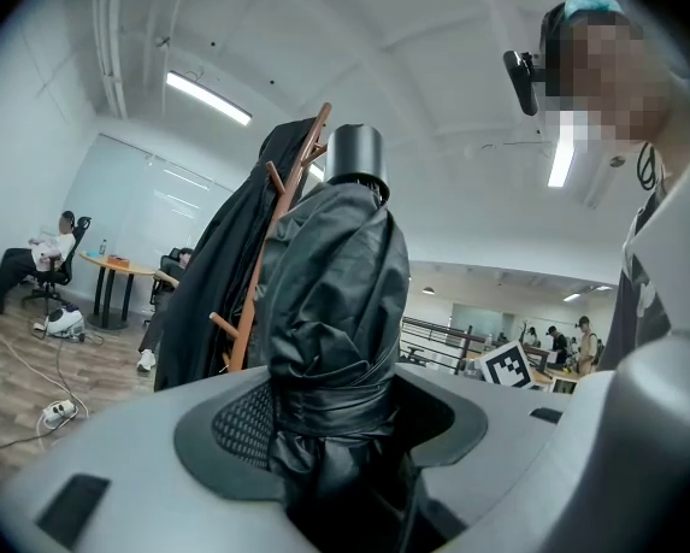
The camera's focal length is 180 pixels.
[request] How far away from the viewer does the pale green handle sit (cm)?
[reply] Not visible
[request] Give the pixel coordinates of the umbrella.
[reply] (335, 301)
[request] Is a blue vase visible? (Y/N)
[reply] N
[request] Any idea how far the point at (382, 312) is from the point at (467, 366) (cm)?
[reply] 24.1
